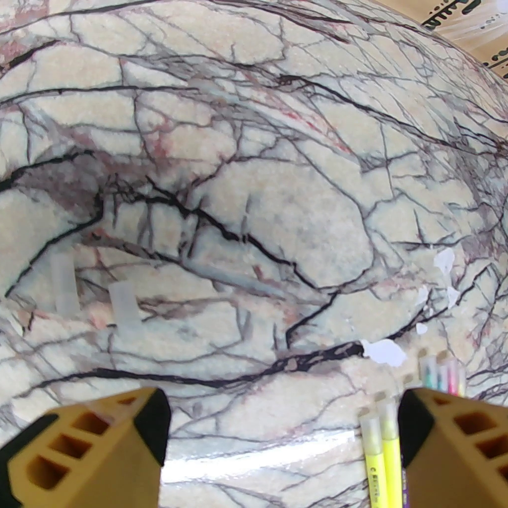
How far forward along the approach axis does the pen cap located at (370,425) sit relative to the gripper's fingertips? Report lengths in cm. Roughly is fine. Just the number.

7

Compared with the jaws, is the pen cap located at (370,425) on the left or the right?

right

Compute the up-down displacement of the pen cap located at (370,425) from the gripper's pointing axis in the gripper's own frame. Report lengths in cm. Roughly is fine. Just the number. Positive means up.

-14

